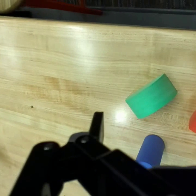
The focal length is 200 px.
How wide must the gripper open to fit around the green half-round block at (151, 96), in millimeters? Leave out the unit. 40
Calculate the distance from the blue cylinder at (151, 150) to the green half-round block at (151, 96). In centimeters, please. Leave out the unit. 8.9
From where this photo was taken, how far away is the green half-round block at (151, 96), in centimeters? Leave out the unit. 29.0
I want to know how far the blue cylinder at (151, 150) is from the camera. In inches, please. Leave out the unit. 12.5
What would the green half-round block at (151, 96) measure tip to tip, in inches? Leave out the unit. 3.0
